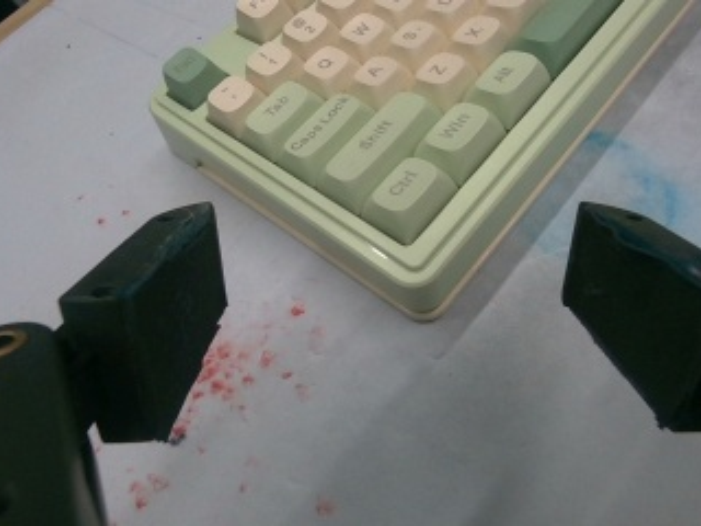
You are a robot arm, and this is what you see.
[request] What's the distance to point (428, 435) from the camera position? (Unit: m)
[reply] 0.123 metres
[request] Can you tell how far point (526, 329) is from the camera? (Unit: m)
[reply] 0.128 metres
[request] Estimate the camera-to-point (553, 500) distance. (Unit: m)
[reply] 0.107 metres
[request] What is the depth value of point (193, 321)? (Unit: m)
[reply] 0.092 metres
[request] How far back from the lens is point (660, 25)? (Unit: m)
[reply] 0.151 metres
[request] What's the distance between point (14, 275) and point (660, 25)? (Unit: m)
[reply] 0.265 metres
